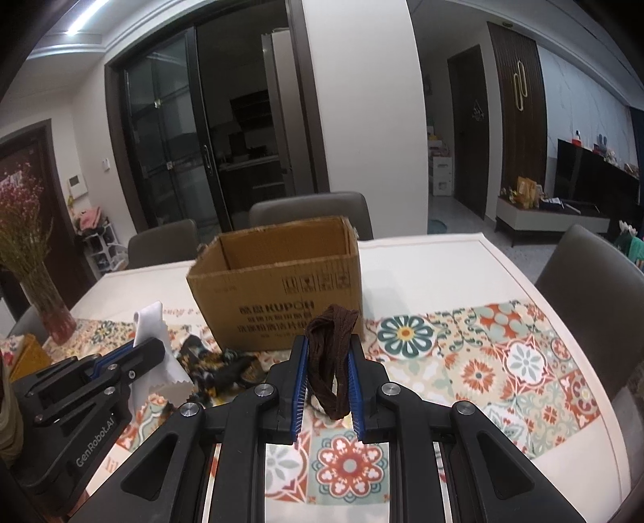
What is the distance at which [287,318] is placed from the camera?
1.079 ft

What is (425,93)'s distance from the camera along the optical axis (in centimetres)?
284.0

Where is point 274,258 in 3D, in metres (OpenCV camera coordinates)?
(-0.092, -0.034, 0.438)

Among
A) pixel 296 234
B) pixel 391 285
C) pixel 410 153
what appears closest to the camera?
pixel 296 234

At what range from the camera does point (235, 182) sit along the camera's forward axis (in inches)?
126.25

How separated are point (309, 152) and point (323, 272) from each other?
1.236 metres

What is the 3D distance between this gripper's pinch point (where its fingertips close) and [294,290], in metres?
0.180

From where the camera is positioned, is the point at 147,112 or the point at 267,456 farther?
the point at 147,112

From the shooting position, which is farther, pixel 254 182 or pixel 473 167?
pixel 254 182

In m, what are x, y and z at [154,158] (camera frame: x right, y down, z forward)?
(-1.254, -0.870, 1.340)

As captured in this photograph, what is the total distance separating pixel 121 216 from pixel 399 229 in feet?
6.961

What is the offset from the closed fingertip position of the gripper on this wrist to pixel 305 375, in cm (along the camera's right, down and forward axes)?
(-1.0, 0.4, -3.3)

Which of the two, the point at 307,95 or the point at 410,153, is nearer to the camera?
the point at 307,95

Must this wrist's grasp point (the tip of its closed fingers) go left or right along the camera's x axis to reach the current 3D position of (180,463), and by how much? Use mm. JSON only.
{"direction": "left", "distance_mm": 38}

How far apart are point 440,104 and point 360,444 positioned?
13.119ft

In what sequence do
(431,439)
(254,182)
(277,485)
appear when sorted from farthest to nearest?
(254,182) > (277,485) > (431,439)

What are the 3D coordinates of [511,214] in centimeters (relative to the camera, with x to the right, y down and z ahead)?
(171.0, -58.1, 176.3)

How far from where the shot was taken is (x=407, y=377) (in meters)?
0.301

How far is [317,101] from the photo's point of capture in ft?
3.568

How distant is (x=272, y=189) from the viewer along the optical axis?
3.240 metres

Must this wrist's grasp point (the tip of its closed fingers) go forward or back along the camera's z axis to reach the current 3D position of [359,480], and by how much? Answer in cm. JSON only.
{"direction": "forward", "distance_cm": 6.7}

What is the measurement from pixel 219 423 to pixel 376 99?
144.3 cm

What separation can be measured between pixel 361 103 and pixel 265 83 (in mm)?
2432

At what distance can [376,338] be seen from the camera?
0.370m

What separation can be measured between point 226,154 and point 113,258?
2.472 metres

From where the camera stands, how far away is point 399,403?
0.069 metres

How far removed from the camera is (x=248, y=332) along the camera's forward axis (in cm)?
34.5
